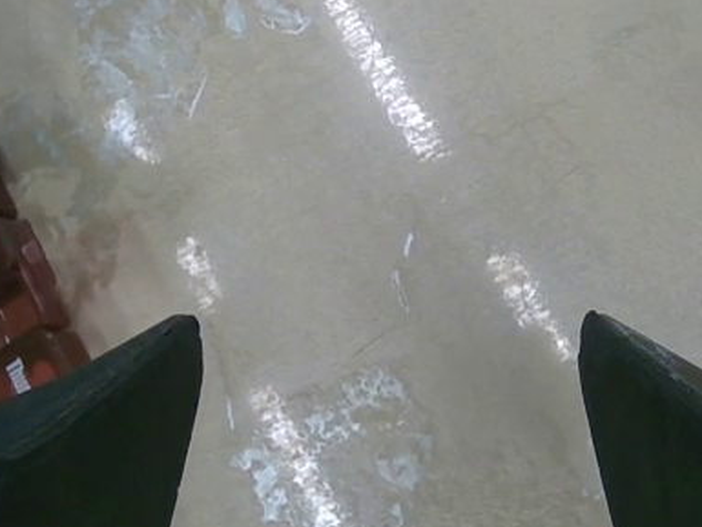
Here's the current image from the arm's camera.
pixel (121, 332) camera depth - 12.2 in
depth of pixel (263, 106) - 12.2 in
dist pixel (347, 347) to pixel (646, 480) - 7.3 in
pixel (347, 347) depth estimate - 11.4 in
lens-to-pixel (423, 157) distance - 11.5 in
camera depth of pixel (480, 516) - 10.6 in
pixel (474, 108) z-depth - 11.4 in
